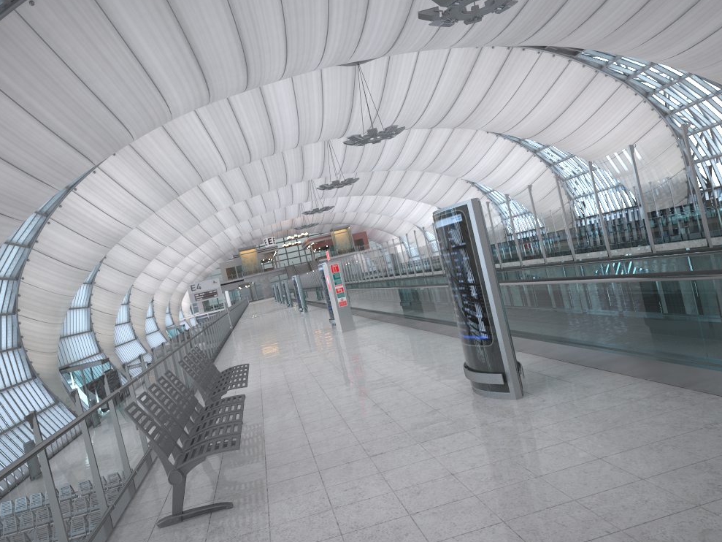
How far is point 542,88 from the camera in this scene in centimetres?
4633

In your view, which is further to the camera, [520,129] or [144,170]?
[520,129]

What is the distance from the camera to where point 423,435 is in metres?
5.44

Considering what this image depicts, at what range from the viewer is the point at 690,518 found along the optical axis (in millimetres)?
3037

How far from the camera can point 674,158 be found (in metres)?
7.06

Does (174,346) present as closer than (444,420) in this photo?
No

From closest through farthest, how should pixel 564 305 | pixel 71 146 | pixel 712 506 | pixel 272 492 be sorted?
pixel 712 506 → pixel 272 492 → pixel 564 305 → pixel 71 146

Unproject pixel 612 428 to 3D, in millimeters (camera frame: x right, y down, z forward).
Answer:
(1761, 1104, 4548)

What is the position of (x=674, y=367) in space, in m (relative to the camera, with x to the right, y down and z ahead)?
(2.50, 0.77, 5.18)

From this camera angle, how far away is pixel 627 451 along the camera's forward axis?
4056 mm

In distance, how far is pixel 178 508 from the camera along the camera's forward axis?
4654 mm

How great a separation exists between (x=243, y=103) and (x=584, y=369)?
37.7m

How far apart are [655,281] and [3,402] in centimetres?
4004

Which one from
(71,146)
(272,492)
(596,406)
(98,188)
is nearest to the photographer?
(272,492)

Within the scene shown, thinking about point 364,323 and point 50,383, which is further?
point 50,383

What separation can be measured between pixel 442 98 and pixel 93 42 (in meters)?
28.1

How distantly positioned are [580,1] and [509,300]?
26543 mm

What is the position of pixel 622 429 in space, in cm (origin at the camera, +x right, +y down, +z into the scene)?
(180, 109, 447)

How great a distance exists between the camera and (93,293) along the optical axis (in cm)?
5987

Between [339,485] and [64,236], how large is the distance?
41618 mm

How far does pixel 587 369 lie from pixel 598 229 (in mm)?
3051

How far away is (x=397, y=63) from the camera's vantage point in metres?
42.3

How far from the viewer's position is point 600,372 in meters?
6.21
